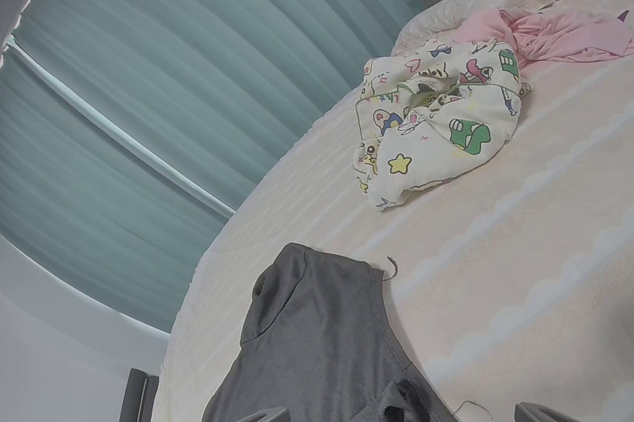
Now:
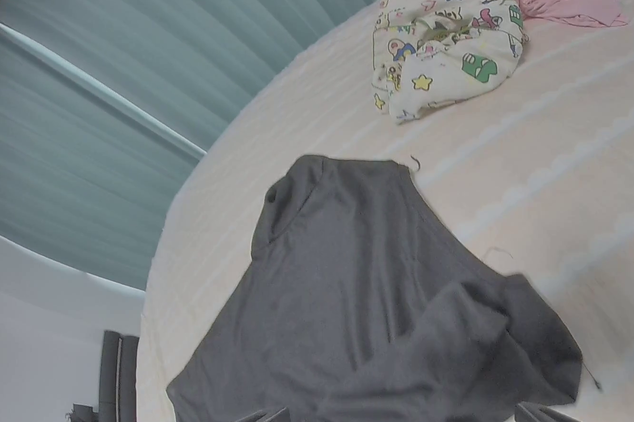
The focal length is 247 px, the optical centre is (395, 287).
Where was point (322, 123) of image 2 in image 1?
[318, 202]
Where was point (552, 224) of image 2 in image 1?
[553, 369]
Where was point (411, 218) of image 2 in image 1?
[378, 344]
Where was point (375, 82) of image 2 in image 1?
[356, 163]
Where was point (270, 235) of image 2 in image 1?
[257, 329]
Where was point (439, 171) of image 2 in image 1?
[417, 278]
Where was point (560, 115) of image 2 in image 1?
[572, 191]
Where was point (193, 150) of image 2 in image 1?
[222, 209]
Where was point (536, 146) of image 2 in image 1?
[538, 242]
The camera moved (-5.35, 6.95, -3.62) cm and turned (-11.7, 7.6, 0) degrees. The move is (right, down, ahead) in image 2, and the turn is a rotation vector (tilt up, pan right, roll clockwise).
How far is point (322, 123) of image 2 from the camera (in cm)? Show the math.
Match in image 1: (318, 202)
Lens distortion: too large to triangulate
Estimated depth ≈ 39.4 cm
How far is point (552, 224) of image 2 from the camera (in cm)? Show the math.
Match in image 1: (553, 369)
Lens distortion: too large to triangulate
Estimated depth ≈ 17.3 cm
